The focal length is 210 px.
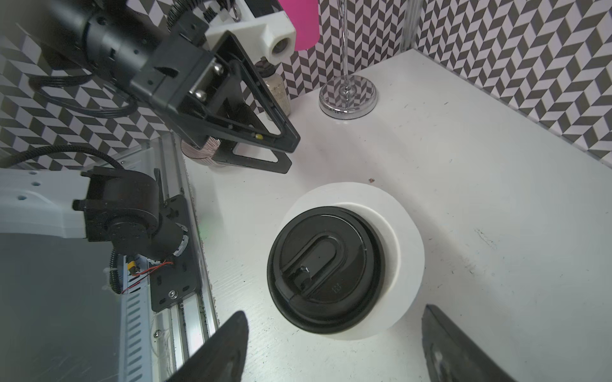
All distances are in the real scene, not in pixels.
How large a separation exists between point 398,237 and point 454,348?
140mm

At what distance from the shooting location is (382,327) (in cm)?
17.5

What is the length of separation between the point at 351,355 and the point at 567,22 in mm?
639

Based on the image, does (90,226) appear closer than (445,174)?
Yes

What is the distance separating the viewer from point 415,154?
0.524 meters

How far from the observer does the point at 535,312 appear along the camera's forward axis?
313 millimetres

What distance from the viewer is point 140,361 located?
31.7cm

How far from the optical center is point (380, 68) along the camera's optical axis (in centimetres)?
68.7

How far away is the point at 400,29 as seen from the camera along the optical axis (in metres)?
0.654

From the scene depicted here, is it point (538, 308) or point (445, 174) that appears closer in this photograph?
point (538, 308)

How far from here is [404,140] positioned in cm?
55.5

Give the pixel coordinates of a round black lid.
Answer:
(324,268)

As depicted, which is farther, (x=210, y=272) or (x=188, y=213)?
(x=188, y=213)

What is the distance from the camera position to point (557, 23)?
0.389 meters

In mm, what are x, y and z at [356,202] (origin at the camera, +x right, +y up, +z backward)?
(38, -4, -216)

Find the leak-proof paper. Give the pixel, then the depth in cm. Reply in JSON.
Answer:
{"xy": [402, 231], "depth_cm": 20.3}

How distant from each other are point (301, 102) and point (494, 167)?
526mm

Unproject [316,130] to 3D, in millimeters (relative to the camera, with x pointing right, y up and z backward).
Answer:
(-4, 176, -600)

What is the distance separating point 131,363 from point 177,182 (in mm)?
336
